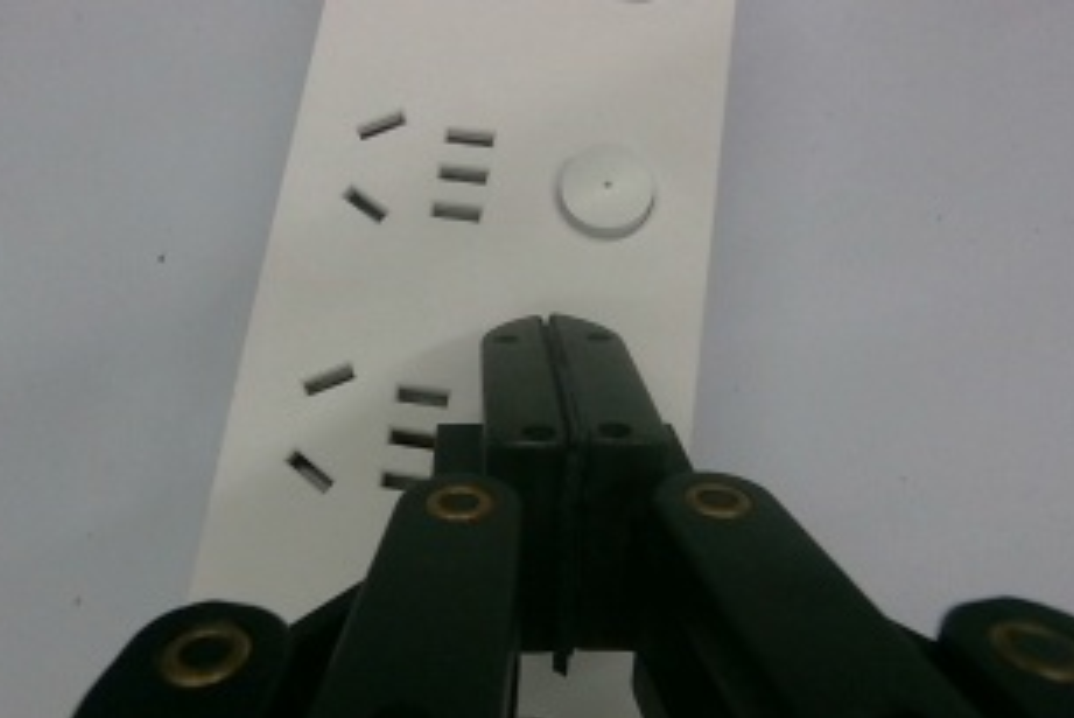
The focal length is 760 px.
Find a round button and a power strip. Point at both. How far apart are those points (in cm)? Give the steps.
Round button: at (606, 190), depth ≈ 11.4 cm
Power strip: at (505, 211), depth ≈ 11.5 cm
Offset in the image plane ≈ 1.5 cm
Depth offset = 11.5 - 11.4 = 0.1 cm
Straight-line distance = √(offset in the image plane² + depth offset²) = √(1.5² + 0.1²) = 1.5 cm
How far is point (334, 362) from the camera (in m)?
0.112
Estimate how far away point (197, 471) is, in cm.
14.1
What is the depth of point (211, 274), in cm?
14.9
